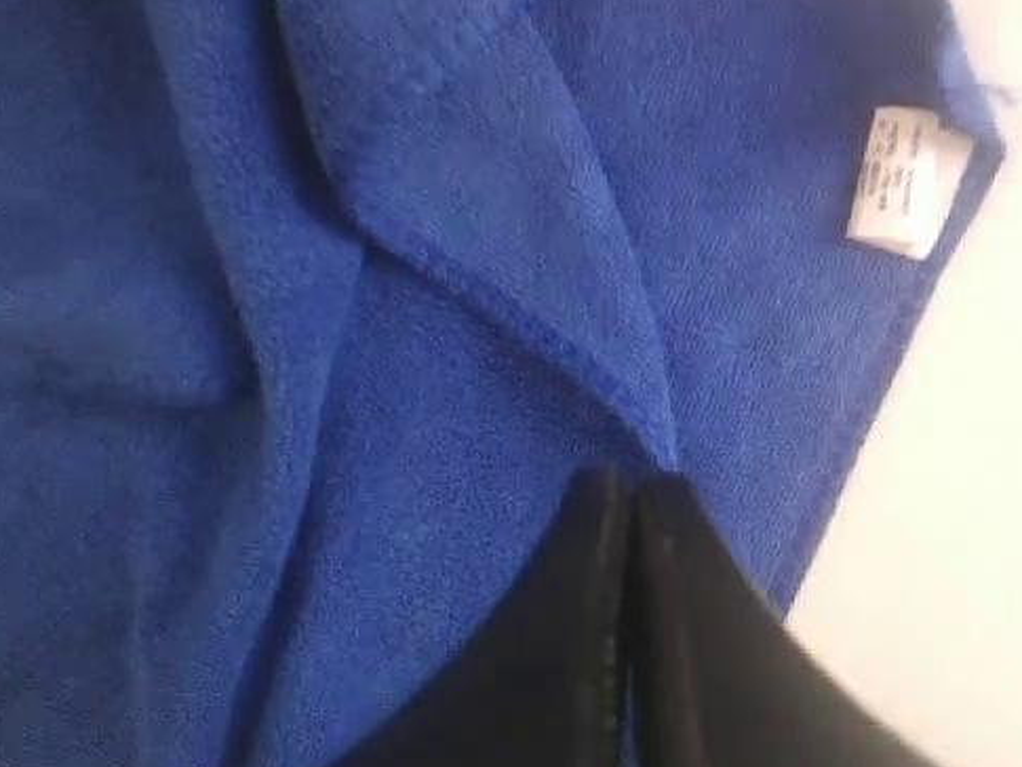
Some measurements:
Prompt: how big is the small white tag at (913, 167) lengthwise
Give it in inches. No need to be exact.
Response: Roughly 1 in.

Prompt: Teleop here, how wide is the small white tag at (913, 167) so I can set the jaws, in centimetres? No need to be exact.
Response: Roughly 2 cm.

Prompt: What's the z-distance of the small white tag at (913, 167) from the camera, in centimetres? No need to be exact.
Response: Roughly 21 cm.

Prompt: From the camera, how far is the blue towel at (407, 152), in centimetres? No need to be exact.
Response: Roughly 20 cm.

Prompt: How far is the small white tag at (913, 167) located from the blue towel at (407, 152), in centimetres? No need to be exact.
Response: Roughly 10 cm.

